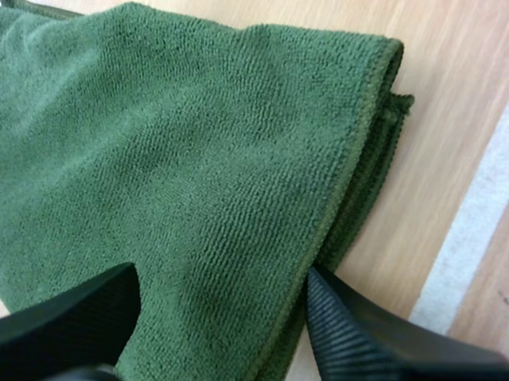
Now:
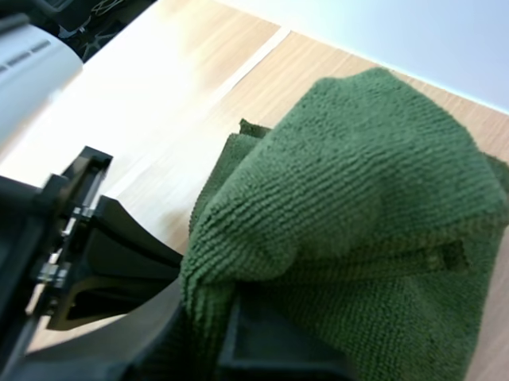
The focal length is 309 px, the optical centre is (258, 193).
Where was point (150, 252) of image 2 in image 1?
out of view
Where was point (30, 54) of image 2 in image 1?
out of view
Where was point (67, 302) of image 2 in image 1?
out of view
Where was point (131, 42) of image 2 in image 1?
out of view
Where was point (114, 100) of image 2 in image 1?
out of view
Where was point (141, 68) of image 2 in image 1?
out of view
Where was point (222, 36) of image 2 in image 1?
out of view
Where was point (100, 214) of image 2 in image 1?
out of view
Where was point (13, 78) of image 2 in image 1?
out of view
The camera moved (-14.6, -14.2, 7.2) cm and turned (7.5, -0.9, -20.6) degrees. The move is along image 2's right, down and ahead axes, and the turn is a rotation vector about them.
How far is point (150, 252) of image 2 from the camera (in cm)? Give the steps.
Same point in image 1: out of view, so can't triangulate
Depth by eye ≈ 16.0 cm
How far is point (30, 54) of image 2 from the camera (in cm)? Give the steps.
Same point in image 1: out of view, so can't triangulate
Depth by eye ≈ 12.7 cm
